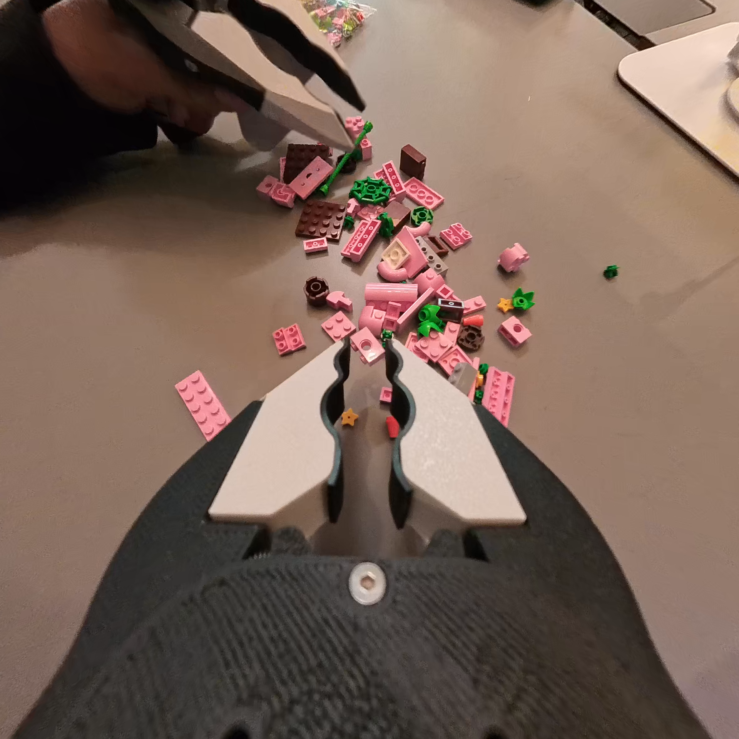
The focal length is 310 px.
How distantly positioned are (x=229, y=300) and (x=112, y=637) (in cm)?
18.9

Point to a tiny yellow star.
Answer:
[349,417]

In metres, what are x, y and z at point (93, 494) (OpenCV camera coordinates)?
(-0.147, 0.066, 0.165)

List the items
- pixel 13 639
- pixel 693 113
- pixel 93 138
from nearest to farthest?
pixel 13 639, pixel 93 138, pixel 693 113

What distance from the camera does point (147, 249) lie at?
0.725ft

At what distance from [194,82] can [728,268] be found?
365mm

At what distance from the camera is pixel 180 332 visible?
19.8 centimetres

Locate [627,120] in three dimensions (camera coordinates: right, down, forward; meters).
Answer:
(0.215, -0.207, 0.258)

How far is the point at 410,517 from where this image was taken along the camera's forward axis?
7.4 centimetres

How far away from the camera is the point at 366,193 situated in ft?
0.721

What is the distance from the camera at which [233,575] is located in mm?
51

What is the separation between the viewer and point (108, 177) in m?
0.246

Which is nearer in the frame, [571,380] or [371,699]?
[371,699]

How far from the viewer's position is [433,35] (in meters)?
0.305

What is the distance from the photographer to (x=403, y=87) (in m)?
0.279

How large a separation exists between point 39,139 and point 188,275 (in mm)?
137

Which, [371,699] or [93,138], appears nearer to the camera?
[371,699]

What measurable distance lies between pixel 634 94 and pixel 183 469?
0.427 meters
